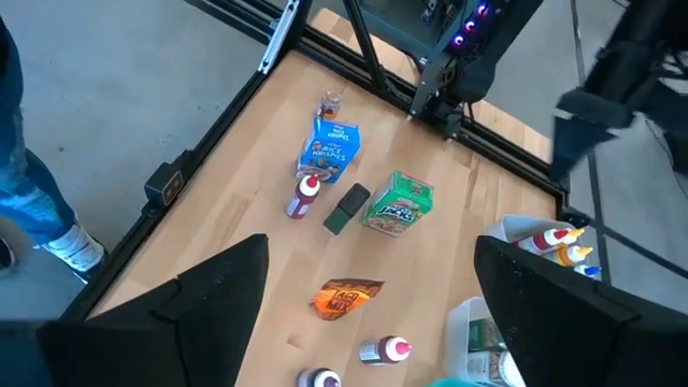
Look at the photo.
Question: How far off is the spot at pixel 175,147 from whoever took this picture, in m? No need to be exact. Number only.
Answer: 1.46

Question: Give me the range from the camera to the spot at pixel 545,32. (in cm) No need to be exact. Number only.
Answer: 321

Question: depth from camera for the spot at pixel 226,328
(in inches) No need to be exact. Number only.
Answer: 3

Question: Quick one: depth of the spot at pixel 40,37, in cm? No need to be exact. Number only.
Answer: 147

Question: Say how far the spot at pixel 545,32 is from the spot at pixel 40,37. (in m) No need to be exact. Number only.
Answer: 3.71

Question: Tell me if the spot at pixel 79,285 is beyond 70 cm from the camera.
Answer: yes

